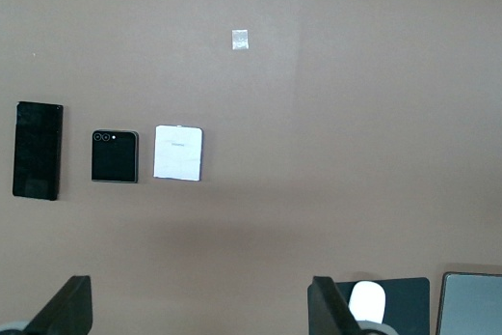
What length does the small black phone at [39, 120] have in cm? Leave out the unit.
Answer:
15.3
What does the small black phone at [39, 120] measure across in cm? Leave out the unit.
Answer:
7.5
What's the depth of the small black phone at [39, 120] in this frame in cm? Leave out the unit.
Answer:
59.4
